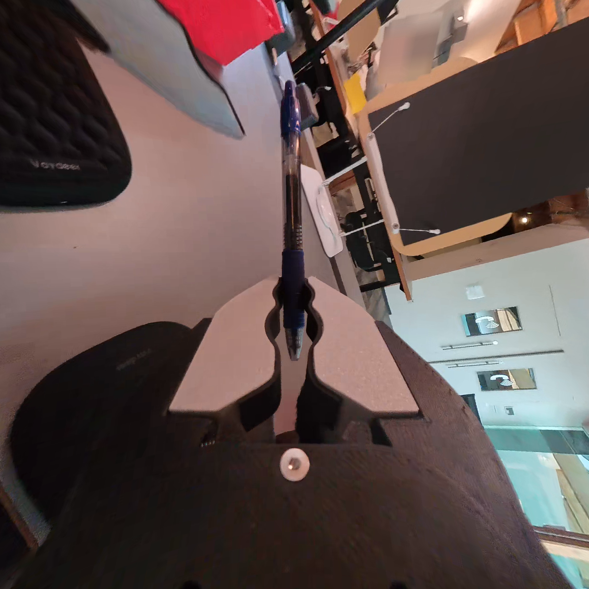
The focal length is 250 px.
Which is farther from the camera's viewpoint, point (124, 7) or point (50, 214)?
point (50, 214)

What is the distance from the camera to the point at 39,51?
0.519 feet

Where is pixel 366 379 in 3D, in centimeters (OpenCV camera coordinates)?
(2.1, 2.5, 7.2)

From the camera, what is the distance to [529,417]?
437.7 centimetres

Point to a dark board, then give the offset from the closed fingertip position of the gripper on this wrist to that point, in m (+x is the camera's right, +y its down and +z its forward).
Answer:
(478, 143), offset (0.363, -0.290, 0.343)

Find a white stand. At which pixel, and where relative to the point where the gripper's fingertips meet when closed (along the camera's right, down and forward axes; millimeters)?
[325,217], offset (79, -188, 483)

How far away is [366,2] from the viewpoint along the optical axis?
3.898 feet

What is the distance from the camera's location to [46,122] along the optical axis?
0.502 feet

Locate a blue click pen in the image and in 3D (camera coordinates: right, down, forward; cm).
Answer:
[291,191], at (-0.1, -5.1, 12.3)

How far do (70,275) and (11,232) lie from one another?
3.4 centimetres

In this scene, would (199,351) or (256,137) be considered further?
(256,137)

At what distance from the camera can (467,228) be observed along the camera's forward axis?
521 millimetres

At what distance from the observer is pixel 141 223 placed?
0.697 feet

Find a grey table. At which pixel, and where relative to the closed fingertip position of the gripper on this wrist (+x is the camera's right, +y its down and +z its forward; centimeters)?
[159,239], offset (-12.2, -4.2, 7.9)

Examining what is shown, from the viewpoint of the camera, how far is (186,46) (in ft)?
0.300

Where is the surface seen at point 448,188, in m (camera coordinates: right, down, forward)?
(0.318, -0.218, 0.511)

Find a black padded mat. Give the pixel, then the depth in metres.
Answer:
(57, 127), 0.158 metres

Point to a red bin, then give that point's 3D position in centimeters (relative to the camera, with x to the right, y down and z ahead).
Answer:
(223, 25), at (-8.9, -33.7, 31.0)

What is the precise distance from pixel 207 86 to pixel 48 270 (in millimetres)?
146

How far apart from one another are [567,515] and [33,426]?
6800mm

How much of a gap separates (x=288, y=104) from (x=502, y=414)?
20.623 ft

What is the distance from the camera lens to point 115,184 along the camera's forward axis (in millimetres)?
187

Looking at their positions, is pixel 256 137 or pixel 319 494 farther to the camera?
pixel 256 137
